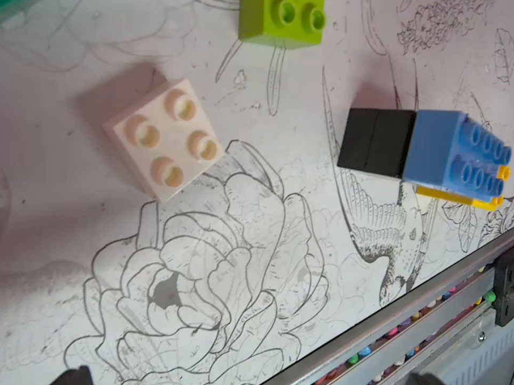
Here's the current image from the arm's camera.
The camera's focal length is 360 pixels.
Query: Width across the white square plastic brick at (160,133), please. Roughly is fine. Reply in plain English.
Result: It measures about 3 cm.
